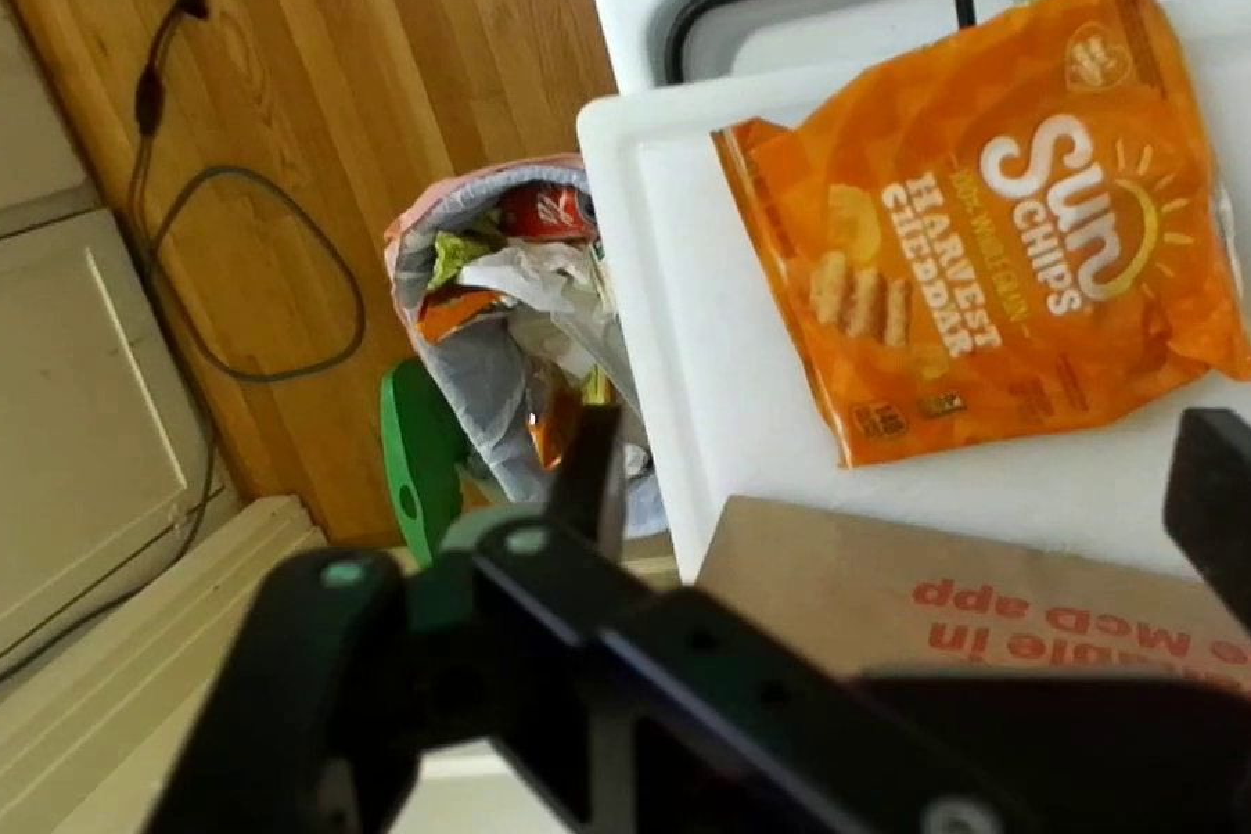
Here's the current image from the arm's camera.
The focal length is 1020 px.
Can you tell whether the orange Sun Chips bag is broader than 10cm?
Yes.
Distance of the orange Sun Chips bag from the lens? Report lengths in centimetres. Answer in a sentence.
It's roughly 32.8cm from the lens.
